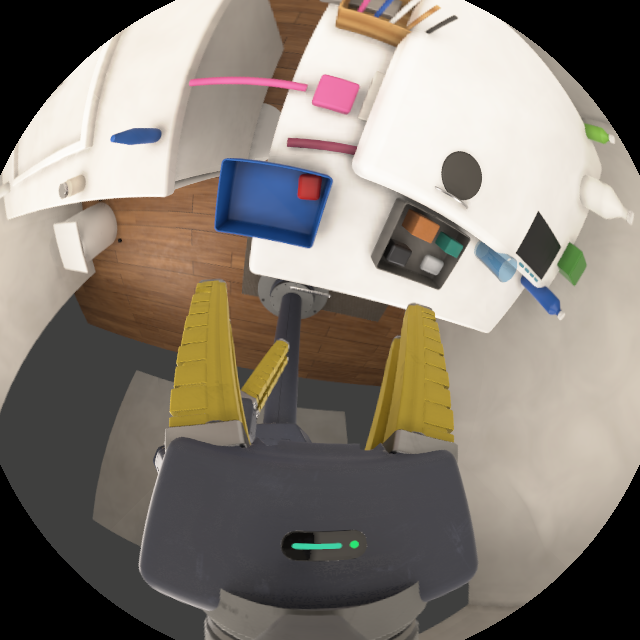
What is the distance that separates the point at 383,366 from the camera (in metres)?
2.356

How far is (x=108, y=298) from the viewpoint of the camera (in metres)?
1.525

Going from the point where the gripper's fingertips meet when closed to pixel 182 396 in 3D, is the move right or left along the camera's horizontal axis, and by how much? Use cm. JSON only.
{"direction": "left", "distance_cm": 4.3}

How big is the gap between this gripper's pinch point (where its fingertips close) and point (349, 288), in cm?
47.0

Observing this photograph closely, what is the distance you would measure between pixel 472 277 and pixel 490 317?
0.284m

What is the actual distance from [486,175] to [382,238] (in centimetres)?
30.0

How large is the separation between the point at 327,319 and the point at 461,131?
1.663m

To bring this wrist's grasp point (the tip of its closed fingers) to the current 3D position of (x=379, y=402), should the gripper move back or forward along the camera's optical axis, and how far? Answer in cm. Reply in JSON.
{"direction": "back", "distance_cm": 3.5}

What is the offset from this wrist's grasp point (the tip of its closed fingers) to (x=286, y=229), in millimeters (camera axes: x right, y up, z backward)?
(-77, 214, -324)

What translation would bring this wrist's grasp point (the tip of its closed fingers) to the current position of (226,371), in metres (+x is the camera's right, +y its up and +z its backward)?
(-0.032, -0.022, 0.076)

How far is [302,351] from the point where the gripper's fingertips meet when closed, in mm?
2004

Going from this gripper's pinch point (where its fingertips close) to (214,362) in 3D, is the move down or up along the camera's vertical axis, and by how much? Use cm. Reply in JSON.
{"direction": "down", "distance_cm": 1.9}

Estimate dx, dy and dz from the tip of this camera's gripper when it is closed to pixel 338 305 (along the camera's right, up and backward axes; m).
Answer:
(0.154, 0.115, -1.572)

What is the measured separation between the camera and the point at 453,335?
141.7cm

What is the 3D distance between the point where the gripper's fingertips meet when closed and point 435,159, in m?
0.383

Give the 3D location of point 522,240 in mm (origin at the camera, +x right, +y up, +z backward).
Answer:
(548, 215, -354)

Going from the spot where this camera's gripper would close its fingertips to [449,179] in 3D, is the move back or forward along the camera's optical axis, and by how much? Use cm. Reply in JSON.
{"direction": "forward", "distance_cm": 14.1}

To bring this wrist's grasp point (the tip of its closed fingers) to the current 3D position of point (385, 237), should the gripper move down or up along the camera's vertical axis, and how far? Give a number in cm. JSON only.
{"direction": "up", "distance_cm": 19.0}

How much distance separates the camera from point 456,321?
2.318ft

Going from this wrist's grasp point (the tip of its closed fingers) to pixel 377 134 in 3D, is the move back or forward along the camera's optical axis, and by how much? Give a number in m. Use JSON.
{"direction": "forward", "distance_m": 0.107}
